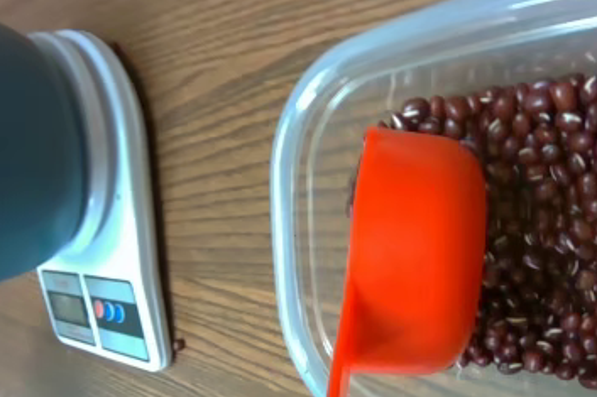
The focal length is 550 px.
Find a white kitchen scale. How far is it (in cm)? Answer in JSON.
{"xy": [100, 277], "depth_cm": 36.7}
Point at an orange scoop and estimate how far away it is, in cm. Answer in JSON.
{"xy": [415, 254], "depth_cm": 12.3}
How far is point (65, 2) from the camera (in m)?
0.39
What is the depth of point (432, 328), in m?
0.12
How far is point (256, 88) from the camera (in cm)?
27.6
